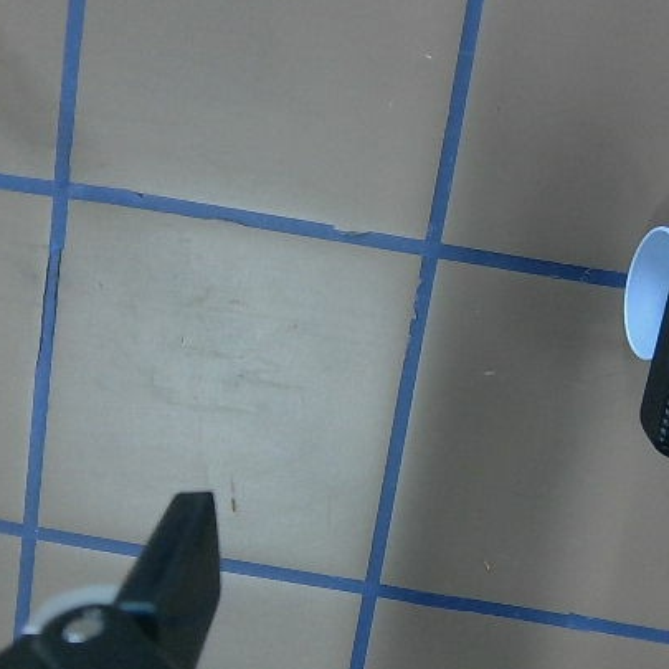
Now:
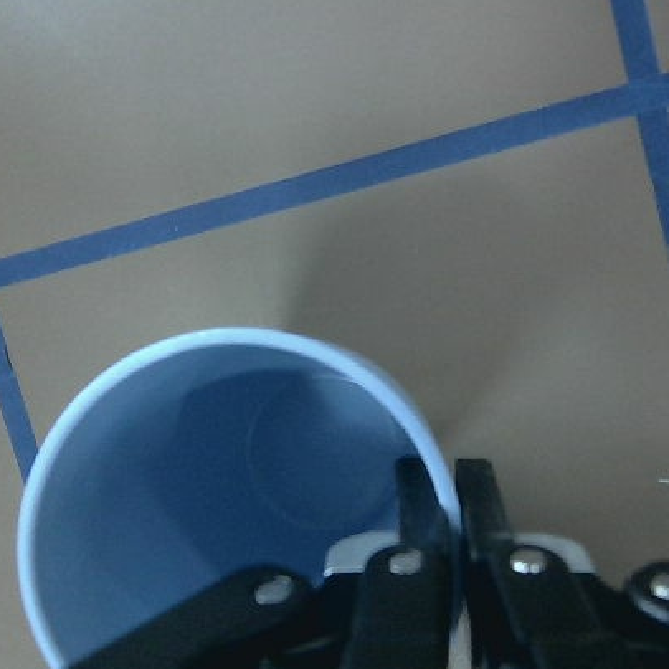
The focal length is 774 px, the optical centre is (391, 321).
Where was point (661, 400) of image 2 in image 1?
[444, 12]
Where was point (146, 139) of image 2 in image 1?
out of view
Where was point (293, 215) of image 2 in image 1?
out of view
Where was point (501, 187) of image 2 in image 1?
out of view
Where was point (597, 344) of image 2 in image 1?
out of view
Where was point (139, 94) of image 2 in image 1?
out of view
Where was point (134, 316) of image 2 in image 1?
out of view
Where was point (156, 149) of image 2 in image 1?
out of view
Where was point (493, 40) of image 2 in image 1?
out of view
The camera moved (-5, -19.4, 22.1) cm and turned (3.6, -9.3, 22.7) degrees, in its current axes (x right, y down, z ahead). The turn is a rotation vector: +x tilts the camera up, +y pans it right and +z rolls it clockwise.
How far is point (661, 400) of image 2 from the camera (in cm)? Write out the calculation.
Match in image 1: (444, 12)
Lens distortion: small
Without the rotation = (444, 12) rotated by (-3.6, 9.3, -22.7) degrees = (453, 42)
Shift in y = 42 − 400 = -358 px
Pixels from centre = 42 − 321 = -279 px
Depth = (focal length × move down − pixels from centre × move ahead) / shift = (774 × (-19.4) − (-279) × 22.1) / (-358) = (-15015.6 − (-6165.9)) / (-358) = -8849.7 / (-358) = 24.7 cm
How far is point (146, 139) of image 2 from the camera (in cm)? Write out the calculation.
Match in image 1: out of view, so can't triangulate
Estimated depth ≈ 25.9 cm
